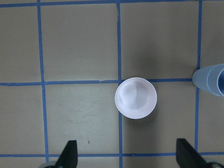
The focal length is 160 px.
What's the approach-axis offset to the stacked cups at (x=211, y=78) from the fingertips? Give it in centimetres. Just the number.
22.1
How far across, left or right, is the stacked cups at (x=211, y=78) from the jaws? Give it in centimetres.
21.7 to the right
